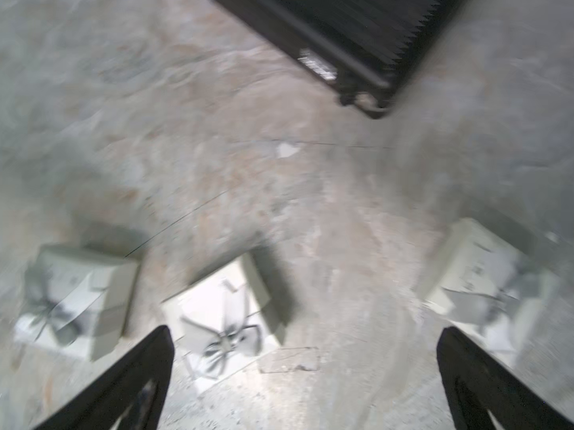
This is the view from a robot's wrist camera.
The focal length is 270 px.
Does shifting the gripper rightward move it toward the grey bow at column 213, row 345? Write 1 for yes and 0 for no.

0

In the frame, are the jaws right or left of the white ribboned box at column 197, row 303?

Right.

